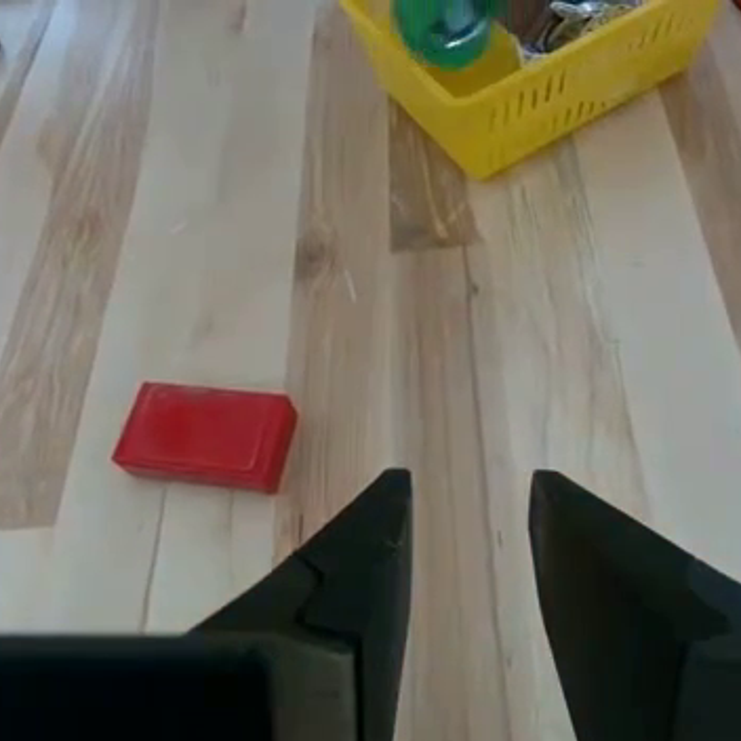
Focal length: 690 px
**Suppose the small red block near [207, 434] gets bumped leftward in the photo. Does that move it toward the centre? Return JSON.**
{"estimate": "no"}

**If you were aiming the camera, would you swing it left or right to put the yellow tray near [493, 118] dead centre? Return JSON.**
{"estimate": "right"}

